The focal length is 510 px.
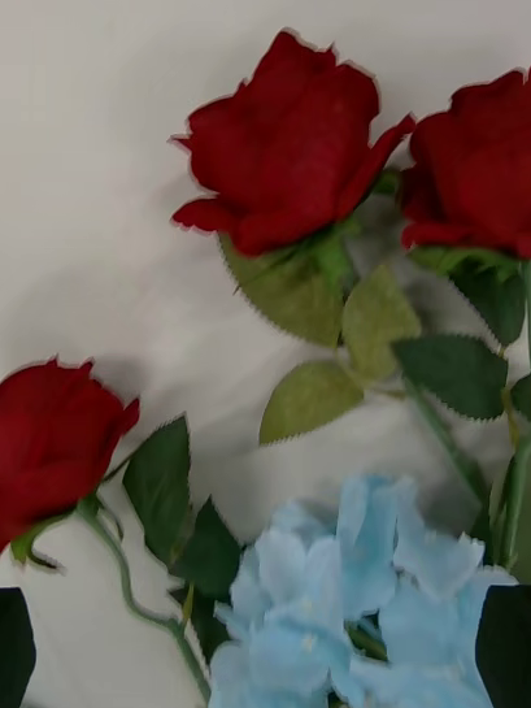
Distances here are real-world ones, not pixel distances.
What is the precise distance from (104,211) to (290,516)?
16.6 cm

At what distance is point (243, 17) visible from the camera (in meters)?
0.211

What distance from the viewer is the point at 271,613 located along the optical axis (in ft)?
0.699

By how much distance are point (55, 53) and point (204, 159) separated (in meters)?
0.107

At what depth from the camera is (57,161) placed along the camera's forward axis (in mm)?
231

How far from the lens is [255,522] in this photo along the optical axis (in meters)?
0.260

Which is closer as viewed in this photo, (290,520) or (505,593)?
(505,593)

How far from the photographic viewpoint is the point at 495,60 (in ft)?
0.680

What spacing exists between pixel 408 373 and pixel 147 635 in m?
0.206

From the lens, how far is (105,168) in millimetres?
229

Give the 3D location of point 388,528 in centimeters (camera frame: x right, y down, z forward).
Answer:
(5.2, 7.4, 21.9)

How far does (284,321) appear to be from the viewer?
0.765 feet

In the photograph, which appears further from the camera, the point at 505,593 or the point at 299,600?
the point at 299,600

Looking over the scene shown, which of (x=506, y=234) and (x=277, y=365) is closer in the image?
(x=506, y=234)

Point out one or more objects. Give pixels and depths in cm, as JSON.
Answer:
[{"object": "red flowers", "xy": [282, 148], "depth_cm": 16.6}]

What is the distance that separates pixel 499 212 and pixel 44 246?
19.5 centimetres

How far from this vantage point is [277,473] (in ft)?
0.831

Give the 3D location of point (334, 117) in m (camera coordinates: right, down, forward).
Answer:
(0.022, -0.076, 0.165)
